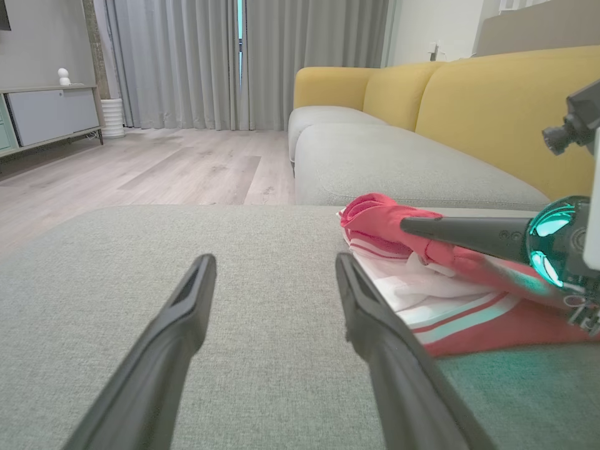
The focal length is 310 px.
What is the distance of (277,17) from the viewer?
3.239 meters

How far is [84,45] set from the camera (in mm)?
2745

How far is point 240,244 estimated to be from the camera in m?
0.348

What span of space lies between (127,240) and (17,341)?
0.542ft

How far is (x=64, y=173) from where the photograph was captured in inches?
71.87

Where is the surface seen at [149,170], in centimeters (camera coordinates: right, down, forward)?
(-100.5, -36.7, 196.8)

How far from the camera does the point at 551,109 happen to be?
80.1 cm

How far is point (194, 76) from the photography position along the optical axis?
3.428 meters

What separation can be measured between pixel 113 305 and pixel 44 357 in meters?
0.062

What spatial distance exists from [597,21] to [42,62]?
3.354 metres

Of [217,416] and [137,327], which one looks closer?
[217,416]

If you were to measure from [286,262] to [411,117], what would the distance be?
1639mm

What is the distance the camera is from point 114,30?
3197mm

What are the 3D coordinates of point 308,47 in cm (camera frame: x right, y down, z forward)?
(8.6, -191.6, 336.8)

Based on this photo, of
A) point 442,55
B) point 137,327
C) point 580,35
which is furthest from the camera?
point 442,55

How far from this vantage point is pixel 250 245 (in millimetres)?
348

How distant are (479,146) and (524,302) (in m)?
1.006

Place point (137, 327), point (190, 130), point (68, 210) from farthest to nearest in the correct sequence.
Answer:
point (190, 130)
point (68, 210)
point (137, 327)

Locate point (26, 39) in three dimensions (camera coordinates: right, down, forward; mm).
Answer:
(-2068, -1423, 2105)

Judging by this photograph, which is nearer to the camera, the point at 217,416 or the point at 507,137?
the point at 217,416

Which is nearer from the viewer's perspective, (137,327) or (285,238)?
(137,327)

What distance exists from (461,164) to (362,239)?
680mm

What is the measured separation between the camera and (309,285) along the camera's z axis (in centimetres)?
28.4
